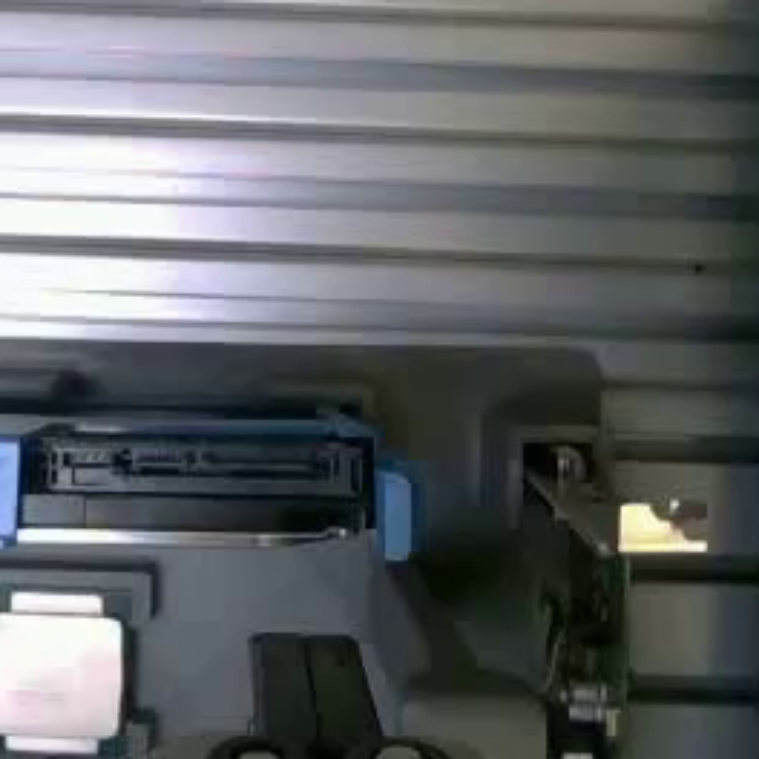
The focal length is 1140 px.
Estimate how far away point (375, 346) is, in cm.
37.0
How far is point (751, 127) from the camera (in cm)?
37.5
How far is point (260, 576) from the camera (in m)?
0.364
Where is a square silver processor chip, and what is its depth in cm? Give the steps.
Location: (56, 668)
Edge pixels: (54, 616), (54, 737)
Apparent size = 737 − 616 = 121 px
Real size ≈ 3.7 cm
Depth = focal length × real size / apparent size = 1140 × 3.7 / 121 = 34.9 cm
